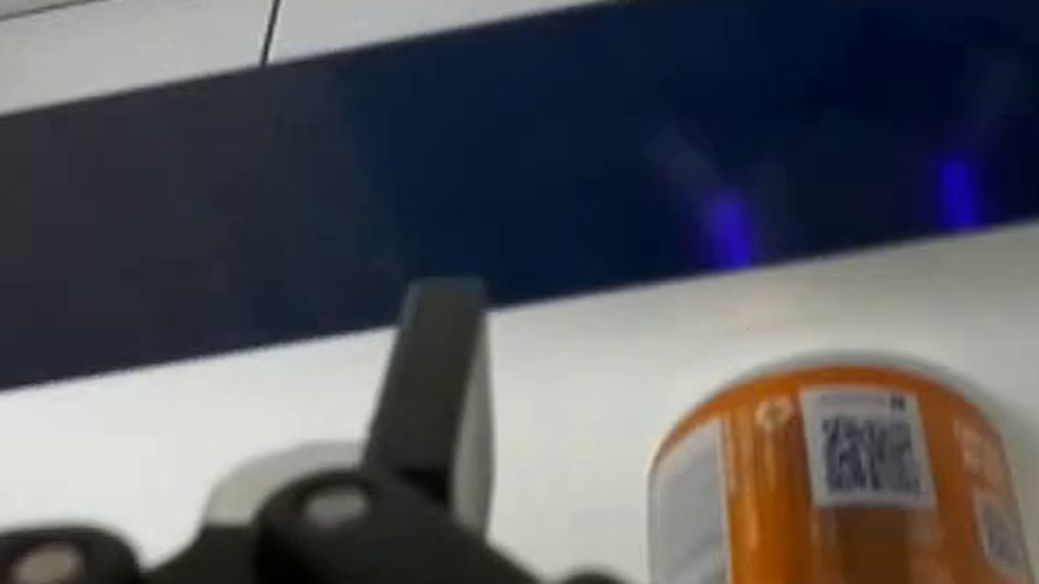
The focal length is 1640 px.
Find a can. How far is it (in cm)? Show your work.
Location: (840, 564)
Endpoints: (651, 564), (1020, 508)
Size in pixels = √((1020 − 651)² + (564 − 508)²) = 373 px
Physical size ≈ 5.4 cm
Distance = focal length × physical size ÷ size in pixels = 1640 × 5.4 ÷ 373 = 23.7 cm
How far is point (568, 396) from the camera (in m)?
0.249
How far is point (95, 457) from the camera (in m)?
0.257
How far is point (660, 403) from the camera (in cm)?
25.0
